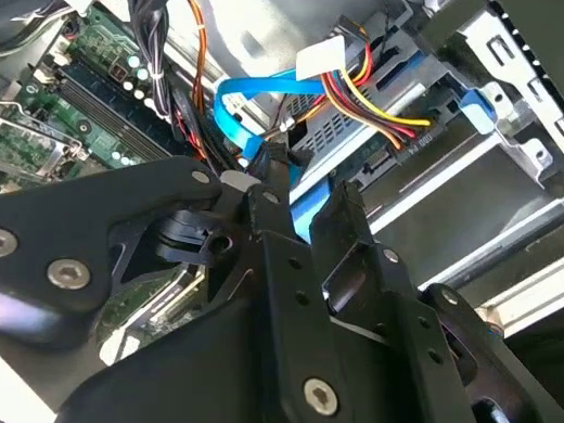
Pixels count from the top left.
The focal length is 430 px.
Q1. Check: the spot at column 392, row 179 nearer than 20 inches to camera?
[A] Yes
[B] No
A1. A

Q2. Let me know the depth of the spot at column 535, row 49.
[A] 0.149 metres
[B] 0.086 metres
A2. A

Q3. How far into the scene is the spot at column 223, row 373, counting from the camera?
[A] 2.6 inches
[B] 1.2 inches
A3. A

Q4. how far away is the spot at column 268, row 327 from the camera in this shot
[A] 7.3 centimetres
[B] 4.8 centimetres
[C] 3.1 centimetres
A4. A

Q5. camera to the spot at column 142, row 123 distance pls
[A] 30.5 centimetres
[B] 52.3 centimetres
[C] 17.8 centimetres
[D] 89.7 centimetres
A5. A

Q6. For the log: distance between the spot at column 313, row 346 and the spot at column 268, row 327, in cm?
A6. 0.8 centimetres

